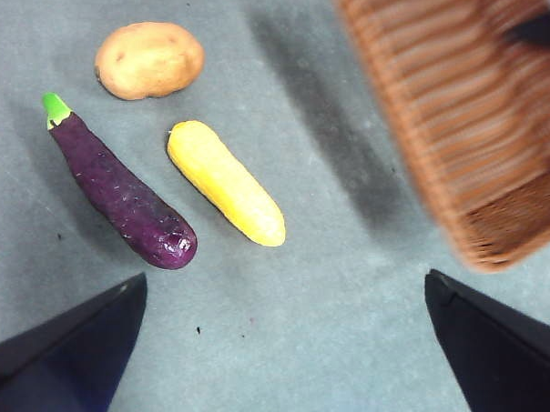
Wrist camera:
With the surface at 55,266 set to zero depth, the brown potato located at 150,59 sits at 4.8 cm.
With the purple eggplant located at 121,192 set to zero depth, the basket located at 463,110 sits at 6.9 cm.
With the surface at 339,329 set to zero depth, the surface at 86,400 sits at -26.0 cm.
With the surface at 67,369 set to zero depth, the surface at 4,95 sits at 25.5 cm.
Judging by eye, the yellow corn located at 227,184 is 34.1 cm from the camera.
